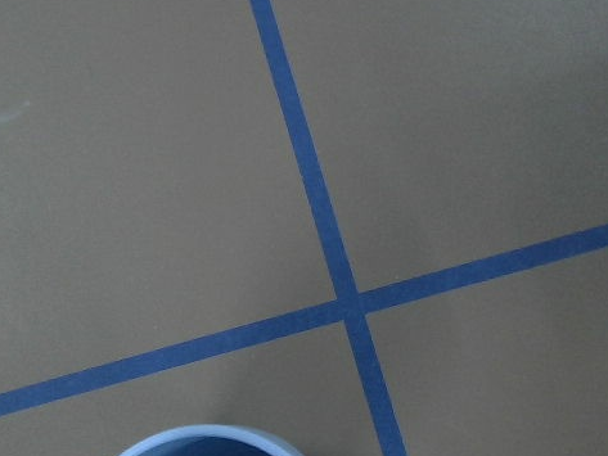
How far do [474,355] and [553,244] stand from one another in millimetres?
62

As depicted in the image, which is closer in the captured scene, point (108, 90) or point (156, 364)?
point (156, 364)

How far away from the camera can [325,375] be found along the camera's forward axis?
264 millimetres

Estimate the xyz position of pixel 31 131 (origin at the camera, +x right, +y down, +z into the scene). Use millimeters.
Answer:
(-137, -49, 298)

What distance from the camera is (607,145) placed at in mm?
287

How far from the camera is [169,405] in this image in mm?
263

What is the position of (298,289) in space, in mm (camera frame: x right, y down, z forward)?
(-2, 28, 274)

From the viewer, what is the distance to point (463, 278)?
0.896 feet

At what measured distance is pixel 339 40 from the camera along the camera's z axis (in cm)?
30.5

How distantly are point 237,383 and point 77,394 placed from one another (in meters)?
0.07

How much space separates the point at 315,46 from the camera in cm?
30.4

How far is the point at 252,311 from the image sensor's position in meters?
0.27

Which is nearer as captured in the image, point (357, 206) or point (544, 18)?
point (357, 206)

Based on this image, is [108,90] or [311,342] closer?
[311,342]

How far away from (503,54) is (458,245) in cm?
9.9

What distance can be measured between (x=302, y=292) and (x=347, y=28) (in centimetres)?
13.5

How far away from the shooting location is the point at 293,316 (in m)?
0.27

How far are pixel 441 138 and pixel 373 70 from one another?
1.89 inches

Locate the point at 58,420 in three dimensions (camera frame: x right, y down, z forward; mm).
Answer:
(-111, 87, 262)

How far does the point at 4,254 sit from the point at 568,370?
0.27m

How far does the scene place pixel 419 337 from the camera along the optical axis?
26.7 centimetres
